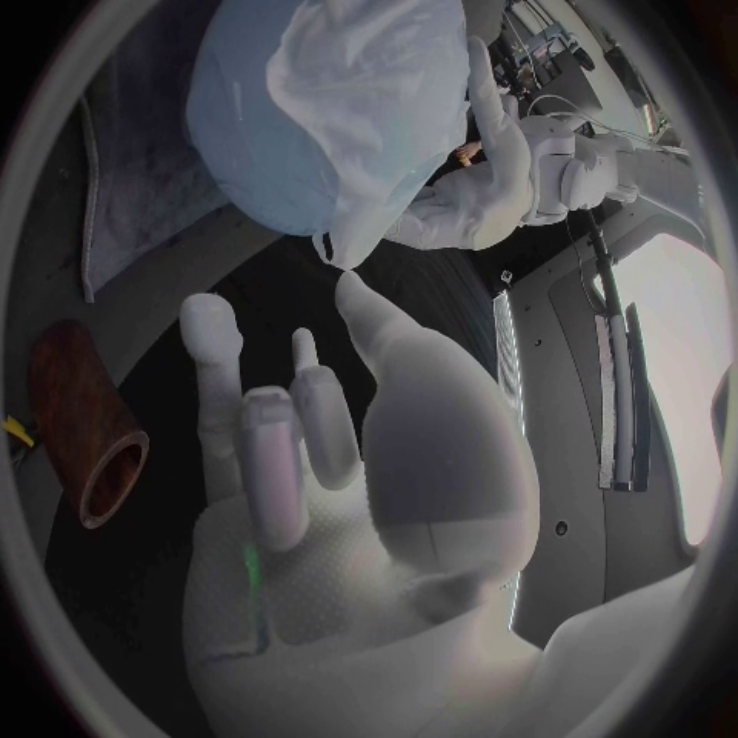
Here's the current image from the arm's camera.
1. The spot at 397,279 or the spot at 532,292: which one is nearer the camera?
the spot at 397,279
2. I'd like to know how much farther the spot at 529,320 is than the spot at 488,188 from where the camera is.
145 cm
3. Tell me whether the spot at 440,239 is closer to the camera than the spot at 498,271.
yes
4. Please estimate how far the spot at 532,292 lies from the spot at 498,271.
43 cm
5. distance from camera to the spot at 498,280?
200 cm
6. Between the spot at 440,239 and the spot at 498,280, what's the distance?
246 cm
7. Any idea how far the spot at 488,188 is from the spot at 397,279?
98 cm
